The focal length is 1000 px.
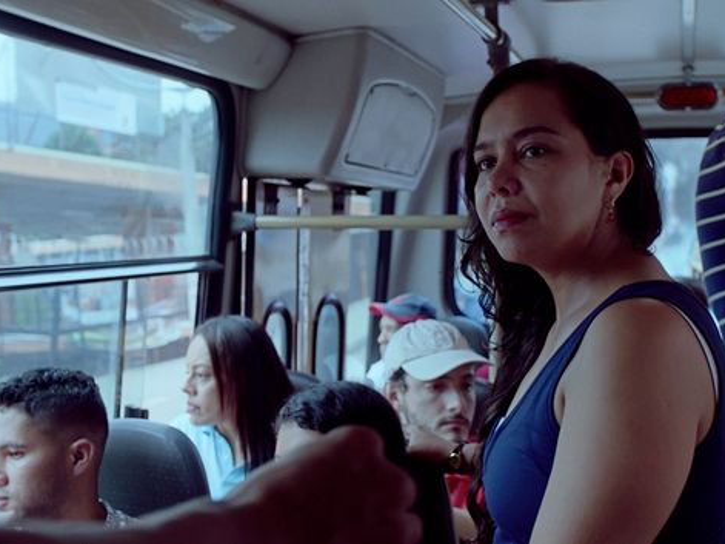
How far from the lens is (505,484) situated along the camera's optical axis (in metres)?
1.31

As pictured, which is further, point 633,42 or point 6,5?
point 633,42

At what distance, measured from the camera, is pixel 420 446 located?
4.59 ft

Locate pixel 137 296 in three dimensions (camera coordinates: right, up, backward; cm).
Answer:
(-66, -7, -294)

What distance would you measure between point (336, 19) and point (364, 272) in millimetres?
1893

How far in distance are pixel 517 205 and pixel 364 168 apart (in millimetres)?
2428

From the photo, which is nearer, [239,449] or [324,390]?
[324,390]

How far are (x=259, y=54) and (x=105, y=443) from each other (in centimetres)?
142

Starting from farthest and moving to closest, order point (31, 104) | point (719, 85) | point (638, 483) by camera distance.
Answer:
point (719, 85) > point (31, 104) > point (638, 483)

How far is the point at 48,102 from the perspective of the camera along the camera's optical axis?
2.53m

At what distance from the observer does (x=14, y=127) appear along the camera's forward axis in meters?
2.41

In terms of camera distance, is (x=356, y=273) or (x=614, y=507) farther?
(x=356, y=273)

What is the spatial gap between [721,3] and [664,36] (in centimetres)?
53

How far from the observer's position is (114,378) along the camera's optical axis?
2910mm

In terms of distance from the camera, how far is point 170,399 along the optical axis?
321 centimetres

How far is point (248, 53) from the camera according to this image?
10.2ft

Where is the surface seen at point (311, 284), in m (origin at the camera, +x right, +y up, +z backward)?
(-0.21, -0.05, -4.04)

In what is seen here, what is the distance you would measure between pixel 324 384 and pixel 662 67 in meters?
3.00

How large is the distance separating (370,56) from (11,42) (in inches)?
53.1

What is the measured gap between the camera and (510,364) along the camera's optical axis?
5.40 feet

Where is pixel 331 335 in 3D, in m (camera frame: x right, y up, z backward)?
(-0.13, -0.28, -4.36)

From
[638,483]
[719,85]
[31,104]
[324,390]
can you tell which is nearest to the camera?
[638,483]

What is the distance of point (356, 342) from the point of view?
4.73 metres
